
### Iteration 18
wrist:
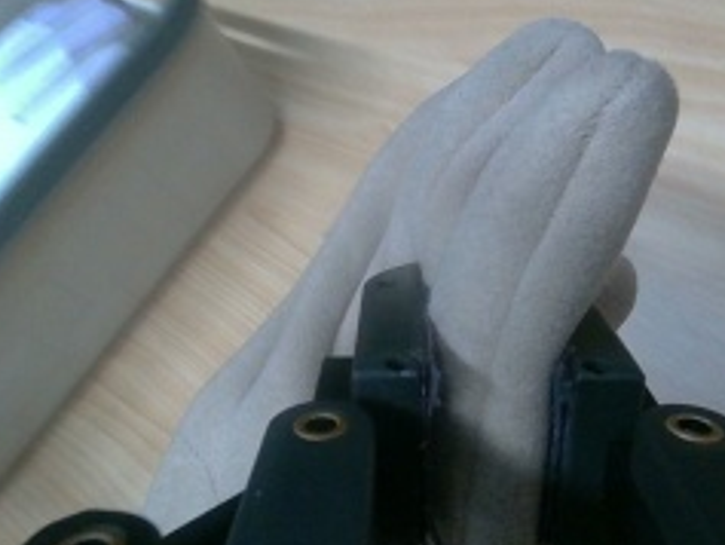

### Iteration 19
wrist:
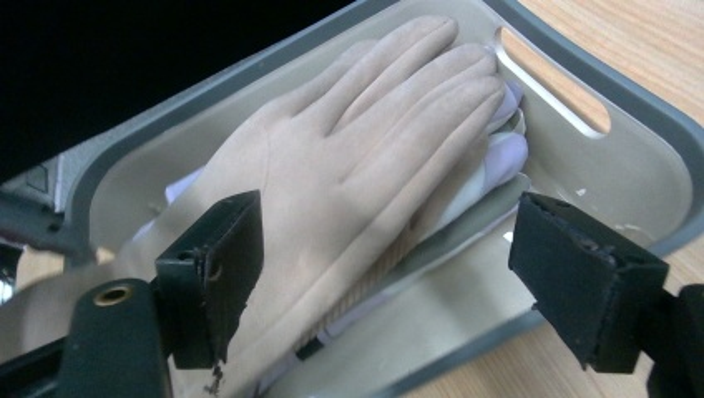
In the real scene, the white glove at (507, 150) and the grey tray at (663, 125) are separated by 0.058 m, point to point.
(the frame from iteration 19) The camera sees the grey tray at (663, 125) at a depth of 0.136 m.
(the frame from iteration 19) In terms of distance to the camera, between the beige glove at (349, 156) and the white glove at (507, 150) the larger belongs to the white glove.
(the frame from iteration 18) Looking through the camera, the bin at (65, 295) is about 0.284 m away.
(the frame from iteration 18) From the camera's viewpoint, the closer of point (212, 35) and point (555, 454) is point (555, 454).
